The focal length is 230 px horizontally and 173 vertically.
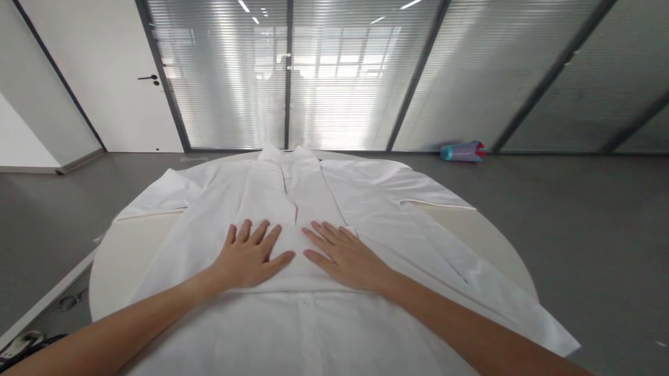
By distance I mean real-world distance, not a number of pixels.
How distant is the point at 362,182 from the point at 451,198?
0.212 metres

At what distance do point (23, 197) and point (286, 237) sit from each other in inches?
92.42

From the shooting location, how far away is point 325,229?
1.503 ft

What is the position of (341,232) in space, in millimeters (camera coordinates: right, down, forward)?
(9, 110, 460)

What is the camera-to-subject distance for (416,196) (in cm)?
61.9

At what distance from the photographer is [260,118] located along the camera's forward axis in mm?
4761

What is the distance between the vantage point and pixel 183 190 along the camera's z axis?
0.498 meters

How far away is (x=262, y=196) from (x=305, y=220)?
13.4 centimetres

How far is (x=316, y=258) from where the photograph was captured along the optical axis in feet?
1.239

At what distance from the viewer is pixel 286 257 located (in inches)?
14.60

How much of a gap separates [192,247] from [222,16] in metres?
4.148

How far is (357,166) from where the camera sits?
2.369ft

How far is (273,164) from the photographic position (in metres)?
0.651

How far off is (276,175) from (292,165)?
2.97 inches

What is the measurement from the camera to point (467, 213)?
0.606 metres

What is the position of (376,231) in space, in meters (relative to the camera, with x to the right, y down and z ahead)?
(0.075, 0.109, 0.486)

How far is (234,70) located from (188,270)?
415.3cm

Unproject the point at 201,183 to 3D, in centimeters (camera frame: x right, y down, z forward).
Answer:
(-34.4, -1.1, 53.0)
